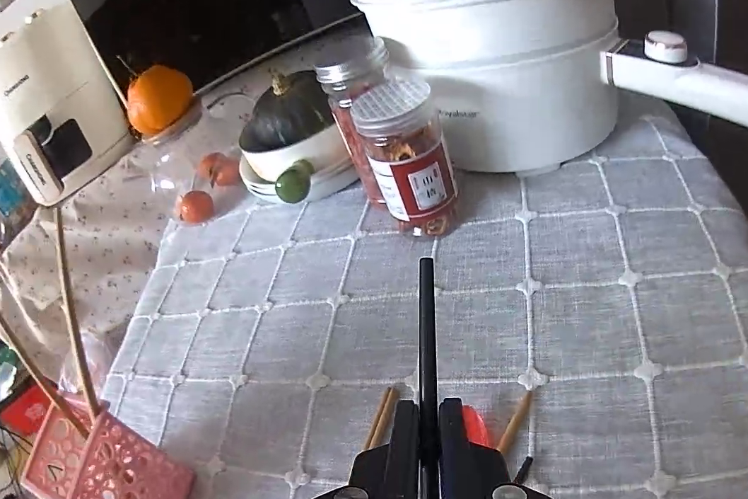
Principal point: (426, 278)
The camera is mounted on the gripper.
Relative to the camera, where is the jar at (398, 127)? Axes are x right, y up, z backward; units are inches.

(-0.8, 4.4, -10.4)

